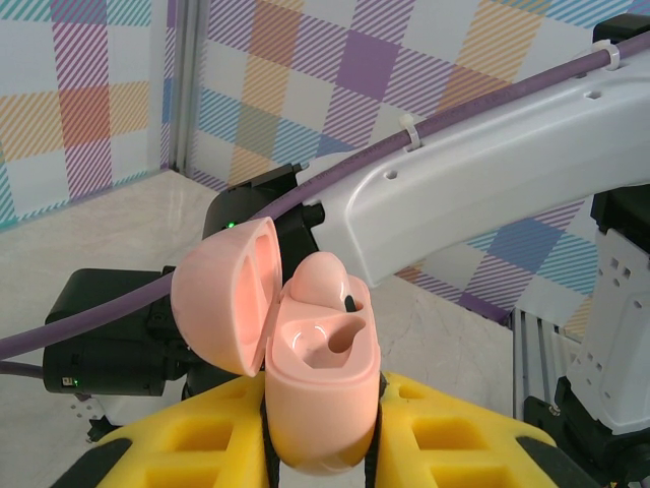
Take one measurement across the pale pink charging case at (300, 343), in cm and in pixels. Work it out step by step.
Physical size ≈ 4.6 cm
Endpoints: (213, 236), (372, 433)
Size in pixels = √((372 − 213)² + (433 − 236)²) = 253 px
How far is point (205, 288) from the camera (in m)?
0.07
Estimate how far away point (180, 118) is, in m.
0.81
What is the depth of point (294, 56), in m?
0.69
